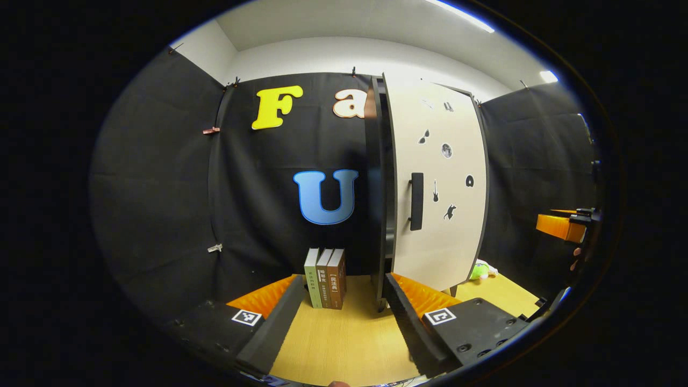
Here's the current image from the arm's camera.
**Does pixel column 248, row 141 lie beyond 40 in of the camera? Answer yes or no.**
No

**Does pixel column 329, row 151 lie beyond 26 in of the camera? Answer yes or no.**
Yes

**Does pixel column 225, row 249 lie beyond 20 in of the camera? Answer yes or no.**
Yes

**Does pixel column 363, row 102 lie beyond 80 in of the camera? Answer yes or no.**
No

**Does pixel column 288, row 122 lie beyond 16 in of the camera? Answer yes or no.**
Yes

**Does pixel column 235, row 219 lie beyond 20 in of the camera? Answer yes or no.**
Yes

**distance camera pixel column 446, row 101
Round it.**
15 in

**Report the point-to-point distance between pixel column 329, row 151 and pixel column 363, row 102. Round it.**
15 in

